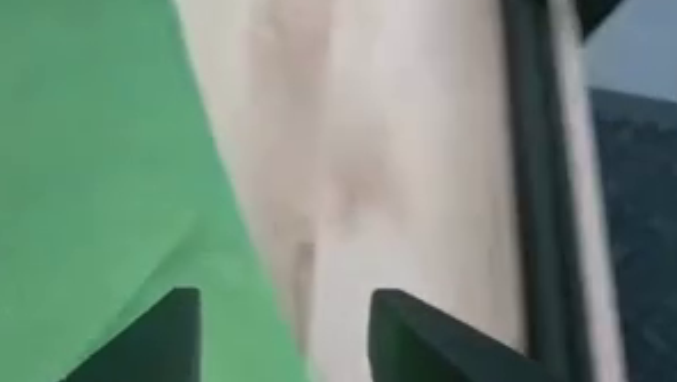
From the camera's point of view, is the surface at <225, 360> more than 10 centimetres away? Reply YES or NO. YES
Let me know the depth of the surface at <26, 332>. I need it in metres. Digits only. 0.26
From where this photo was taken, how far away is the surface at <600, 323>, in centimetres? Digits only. 34
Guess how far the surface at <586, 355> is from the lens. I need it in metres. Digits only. 0.32
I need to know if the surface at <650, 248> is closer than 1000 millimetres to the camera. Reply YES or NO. YES
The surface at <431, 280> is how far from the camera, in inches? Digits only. 13
